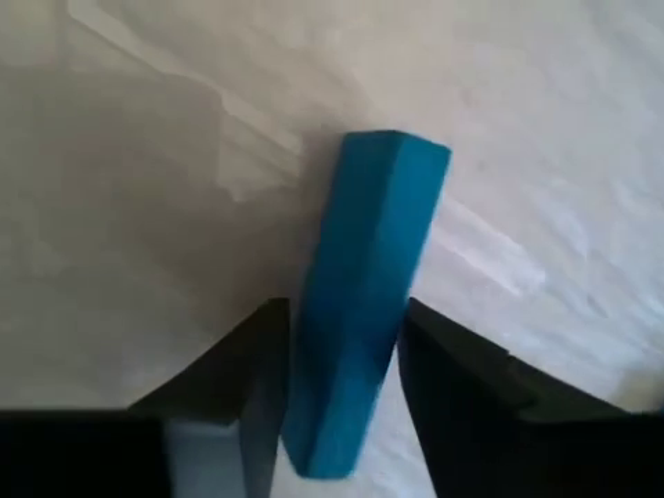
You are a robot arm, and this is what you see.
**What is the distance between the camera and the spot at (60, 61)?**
0.089 m, roughly.

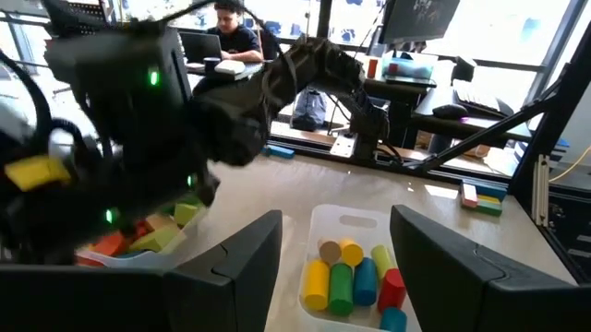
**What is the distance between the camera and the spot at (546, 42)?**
2.960 m, roughly.

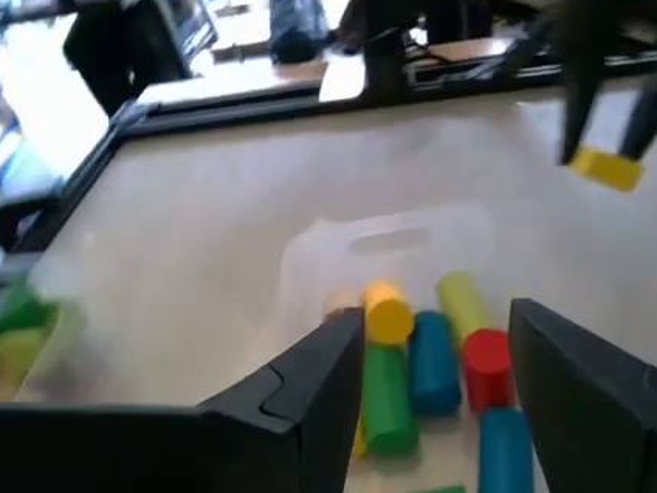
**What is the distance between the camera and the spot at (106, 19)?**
2.156 m, roughly.

